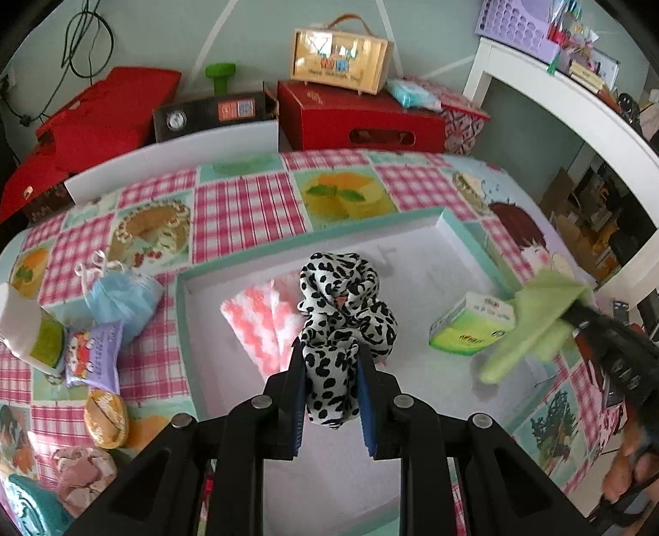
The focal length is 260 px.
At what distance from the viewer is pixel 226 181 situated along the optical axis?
30.6cm

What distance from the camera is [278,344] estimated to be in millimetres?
151

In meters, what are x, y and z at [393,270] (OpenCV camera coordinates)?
(0.063, 0.003, 0.252)

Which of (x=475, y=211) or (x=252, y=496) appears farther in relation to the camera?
(x=475, y=211)

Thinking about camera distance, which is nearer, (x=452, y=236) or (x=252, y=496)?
(x=252, y=496)

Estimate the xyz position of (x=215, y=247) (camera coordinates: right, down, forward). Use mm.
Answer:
(-115, -22, 247)

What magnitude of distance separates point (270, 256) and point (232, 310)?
0.252ft

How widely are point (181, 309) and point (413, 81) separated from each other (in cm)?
74.6

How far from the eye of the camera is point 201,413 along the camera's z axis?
0.449 ft

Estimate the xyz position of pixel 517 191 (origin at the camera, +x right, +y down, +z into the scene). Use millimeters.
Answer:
(366, -156, 402)

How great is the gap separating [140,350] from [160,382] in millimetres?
36

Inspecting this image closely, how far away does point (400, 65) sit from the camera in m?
0.564

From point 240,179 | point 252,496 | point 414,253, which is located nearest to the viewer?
point 252,496

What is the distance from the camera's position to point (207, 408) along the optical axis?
15.1 centimetres

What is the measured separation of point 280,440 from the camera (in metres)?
0.062

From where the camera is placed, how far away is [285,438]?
2.48 inches

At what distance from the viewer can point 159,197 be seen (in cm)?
28.1

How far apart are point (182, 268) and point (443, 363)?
258 millimetres

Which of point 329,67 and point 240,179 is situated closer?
point 240,179

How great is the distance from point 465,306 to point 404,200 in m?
0.202

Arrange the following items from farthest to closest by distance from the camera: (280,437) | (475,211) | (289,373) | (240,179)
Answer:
1. (475,211)
2. (240,179)
3. (289,373)
4. (280,437)

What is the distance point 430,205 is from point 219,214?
0.879ft

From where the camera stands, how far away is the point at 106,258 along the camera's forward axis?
0.223 metres
